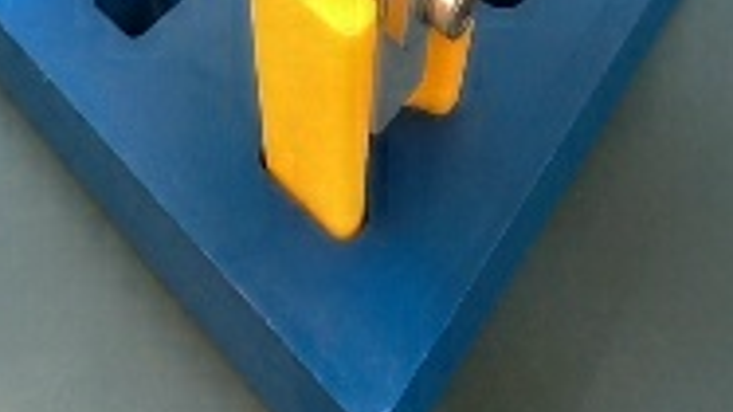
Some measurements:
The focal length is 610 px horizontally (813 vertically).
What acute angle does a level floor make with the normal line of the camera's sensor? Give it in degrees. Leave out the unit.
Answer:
55
